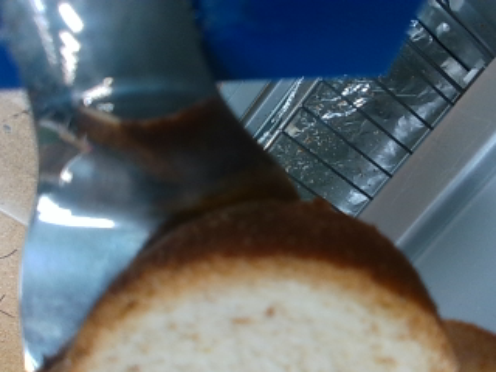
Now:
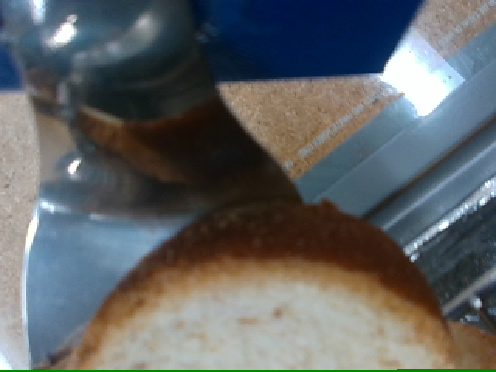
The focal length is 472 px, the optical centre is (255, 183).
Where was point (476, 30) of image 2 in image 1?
out of view
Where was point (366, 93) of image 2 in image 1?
out of view
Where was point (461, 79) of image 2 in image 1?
out of view
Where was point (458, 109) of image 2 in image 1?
out of view
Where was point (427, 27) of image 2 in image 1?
out of view
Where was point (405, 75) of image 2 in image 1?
out of view
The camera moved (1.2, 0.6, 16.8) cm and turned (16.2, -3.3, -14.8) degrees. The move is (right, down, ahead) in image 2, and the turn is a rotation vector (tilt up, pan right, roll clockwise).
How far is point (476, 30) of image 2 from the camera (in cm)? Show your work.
Match in image 1: out of view, so can't triangulate
Depth by eye ≈ 21.9 cm
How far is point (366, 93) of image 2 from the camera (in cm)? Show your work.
Match in image 1: out of view, so can't triangulate
Depth by eye ≈ 22.0 cm
